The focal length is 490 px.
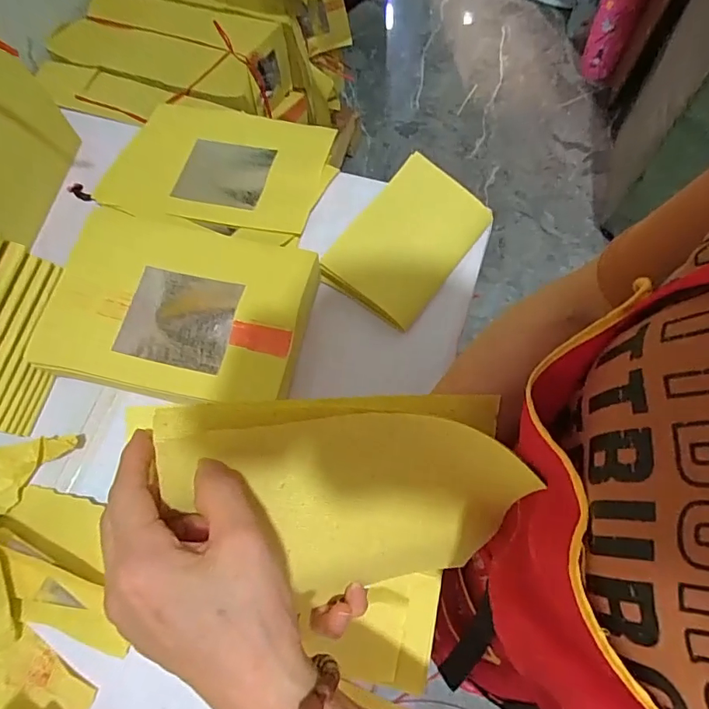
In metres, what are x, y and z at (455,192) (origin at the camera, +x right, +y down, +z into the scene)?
(0.107, -0.171, 0.513)

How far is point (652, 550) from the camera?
0.17m

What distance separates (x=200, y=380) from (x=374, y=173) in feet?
4.84

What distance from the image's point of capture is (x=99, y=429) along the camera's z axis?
1.540 ft

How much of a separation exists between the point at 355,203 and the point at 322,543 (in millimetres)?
387

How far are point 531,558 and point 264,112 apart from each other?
1116 millimetres

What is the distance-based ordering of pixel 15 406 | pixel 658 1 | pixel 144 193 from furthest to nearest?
pixel 658 1, pixel 144 193, pixel 15 406

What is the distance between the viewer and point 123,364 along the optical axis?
44.0 cm

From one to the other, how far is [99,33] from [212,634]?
129.2cm

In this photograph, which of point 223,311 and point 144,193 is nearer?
point 223,311

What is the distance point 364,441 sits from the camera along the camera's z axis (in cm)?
28.0

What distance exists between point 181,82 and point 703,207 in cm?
116.7

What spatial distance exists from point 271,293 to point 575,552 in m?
0.33

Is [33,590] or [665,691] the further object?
[33,590]

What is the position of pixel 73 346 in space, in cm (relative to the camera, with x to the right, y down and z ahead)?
(-25.5, -0.7, 44.1)

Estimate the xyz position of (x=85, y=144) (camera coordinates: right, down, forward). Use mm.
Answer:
(-322, -251, 584)

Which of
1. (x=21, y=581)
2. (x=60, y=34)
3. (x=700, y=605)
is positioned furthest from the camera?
(x=60, y=34)

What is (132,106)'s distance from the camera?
3.250 feet

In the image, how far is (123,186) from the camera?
552mm

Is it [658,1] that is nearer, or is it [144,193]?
[144,193]

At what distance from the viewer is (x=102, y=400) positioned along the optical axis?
0.48 m

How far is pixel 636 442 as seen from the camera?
0.627ft

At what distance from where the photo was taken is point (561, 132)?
68.10 inches
